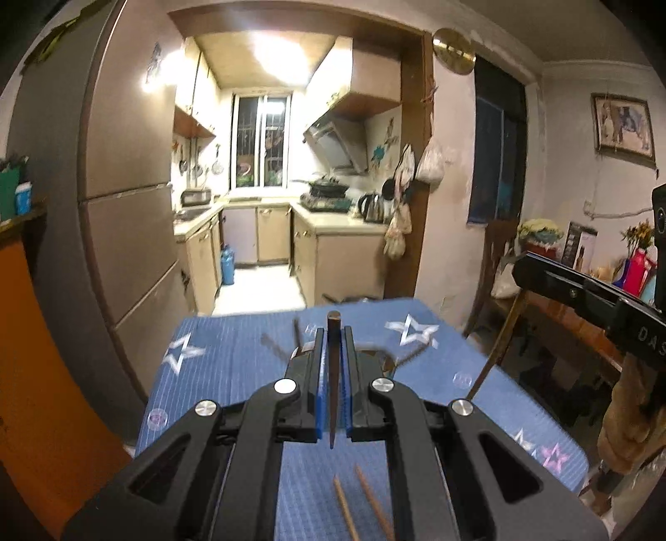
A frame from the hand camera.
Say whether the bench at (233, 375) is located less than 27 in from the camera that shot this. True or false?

True.

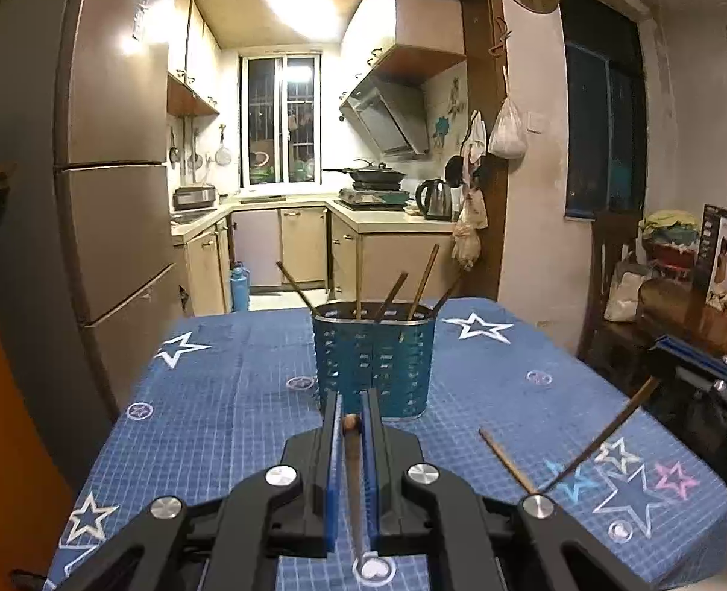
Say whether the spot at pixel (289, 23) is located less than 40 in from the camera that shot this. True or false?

False.

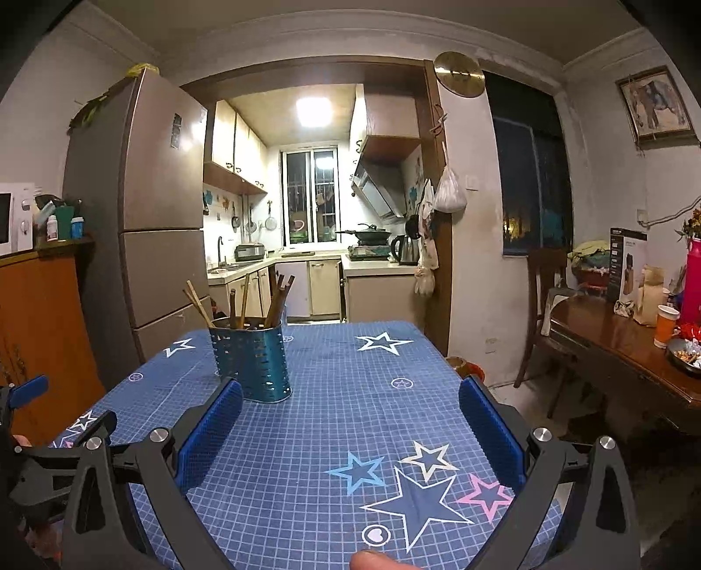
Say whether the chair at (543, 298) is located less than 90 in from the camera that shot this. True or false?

True.

